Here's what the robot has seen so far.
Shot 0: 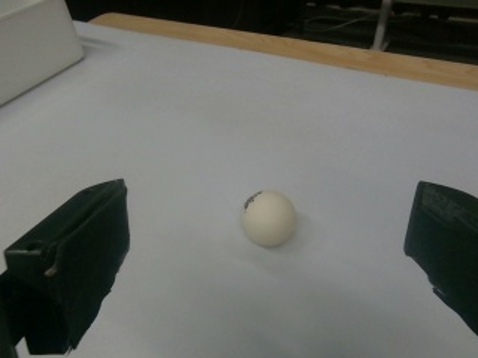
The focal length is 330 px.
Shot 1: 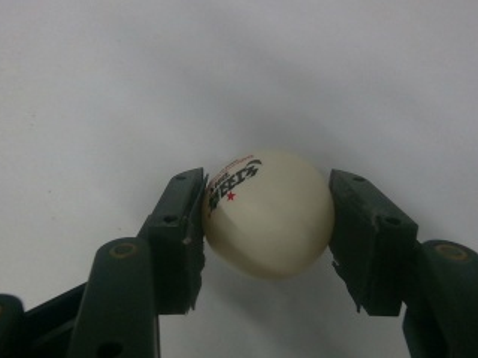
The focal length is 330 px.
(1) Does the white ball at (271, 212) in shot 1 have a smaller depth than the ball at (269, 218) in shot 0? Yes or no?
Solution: Yes.
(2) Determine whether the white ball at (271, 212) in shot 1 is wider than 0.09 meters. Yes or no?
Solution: No.
